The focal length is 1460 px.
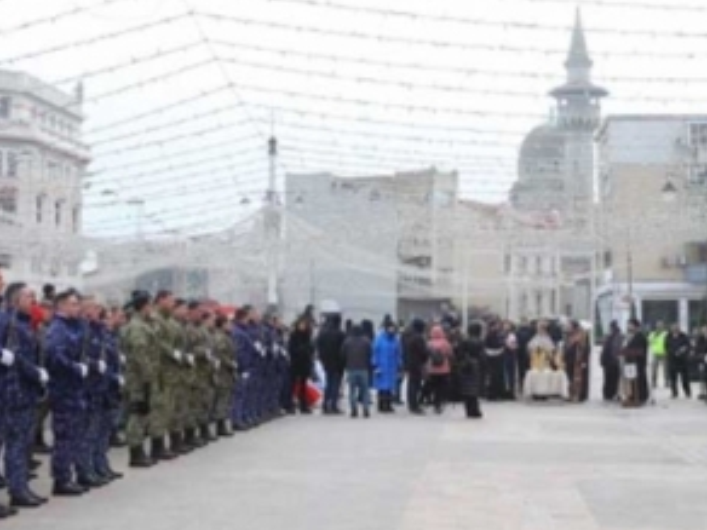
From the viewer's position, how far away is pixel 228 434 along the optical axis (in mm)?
20369

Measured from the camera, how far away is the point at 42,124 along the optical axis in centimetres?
4592

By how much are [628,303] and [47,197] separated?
19347 mm

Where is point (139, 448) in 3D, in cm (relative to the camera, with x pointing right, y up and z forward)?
(-229, -197, 1581)

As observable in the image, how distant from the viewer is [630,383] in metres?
28.2

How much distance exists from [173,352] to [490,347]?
46.8 feet

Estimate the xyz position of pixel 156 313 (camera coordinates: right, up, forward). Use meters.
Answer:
(-2.17, -0.53, 16.23)

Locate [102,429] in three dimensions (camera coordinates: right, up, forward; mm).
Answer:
(-2404, -1582, 14177)

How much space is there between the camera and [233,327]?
21353 millimetres

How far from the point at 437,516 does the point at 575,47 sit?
20.9 ft

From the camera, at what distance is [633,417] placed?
25122mm

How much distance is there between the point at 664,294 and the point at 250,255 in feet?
137

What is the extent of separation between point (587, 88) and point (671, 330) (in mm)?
11276

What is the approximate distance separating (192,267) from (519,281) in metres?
19.5

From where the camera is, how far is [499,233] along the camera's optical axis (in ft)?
96.1

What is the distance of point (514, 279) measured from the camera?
46567 millimetres

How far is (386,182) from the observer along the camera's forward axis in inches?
1487

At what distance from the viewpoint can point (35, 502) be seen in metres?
12.2
